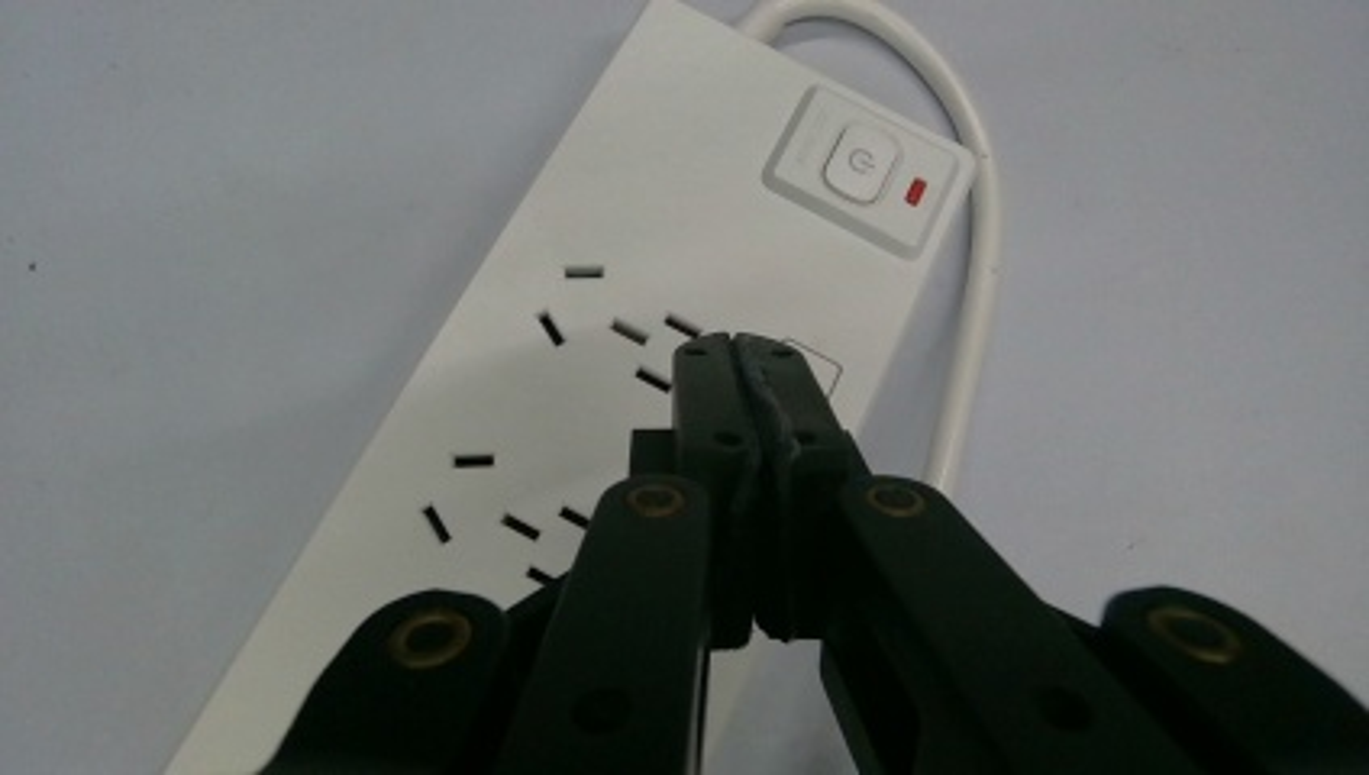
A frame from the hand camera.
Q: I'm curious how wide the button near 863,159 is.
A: 0.013 m
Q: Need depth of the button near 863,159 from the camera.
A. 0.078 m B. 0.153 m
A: B.
